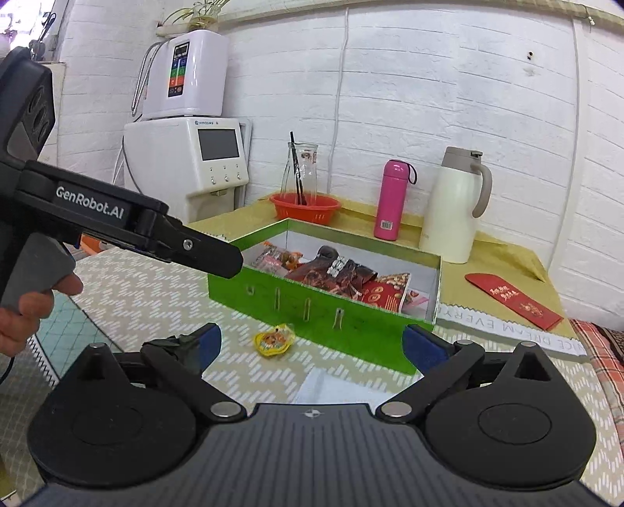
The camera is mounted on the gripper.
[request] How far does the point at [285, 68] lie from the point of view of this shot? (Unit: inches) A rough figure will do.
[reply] about 30 inches
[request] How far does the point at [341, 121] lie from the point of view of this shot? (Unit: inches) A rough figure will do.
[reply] about 30 inches
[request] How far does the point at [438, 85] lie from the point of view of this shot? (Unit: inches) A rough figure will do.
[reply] about 24 inches
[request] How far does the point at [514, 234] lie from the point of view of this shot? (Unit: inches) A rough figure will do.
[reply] about 25 inches
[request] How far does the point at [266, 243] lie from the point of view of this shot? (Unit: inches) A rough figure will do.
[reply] about 19 inches
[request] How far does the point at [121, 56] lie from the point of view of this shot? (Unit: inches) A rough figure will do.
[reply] about 30 inches
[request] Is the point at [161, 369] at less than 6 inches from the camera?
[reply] yes
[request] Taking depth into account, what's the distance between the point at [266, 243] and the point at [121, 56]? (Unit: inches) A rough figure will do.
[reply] about 41 inches
